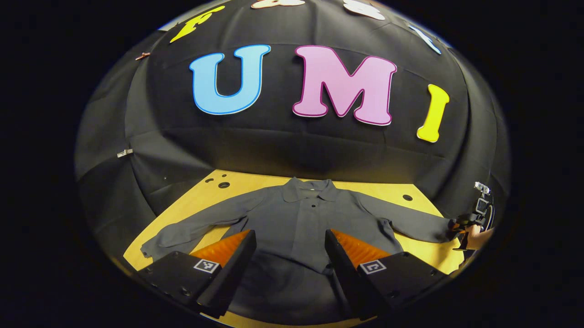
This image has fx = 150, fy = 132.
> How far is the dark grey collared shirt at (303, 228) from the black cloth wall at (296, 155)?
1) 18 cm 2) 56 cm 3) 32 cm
3
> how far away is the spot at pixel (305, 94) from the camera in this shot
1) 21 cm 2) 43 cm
2
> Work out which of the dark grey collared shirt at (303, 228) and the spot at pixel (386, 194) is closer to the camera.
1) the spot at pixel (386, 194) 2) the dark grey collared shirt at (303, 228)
2
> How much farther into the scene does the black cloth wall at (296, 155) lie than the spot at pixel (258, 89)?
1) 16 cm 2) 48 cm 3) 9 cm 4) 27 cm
1
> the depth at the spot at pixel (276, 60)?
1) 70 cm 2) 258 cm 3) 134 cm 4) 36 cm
4
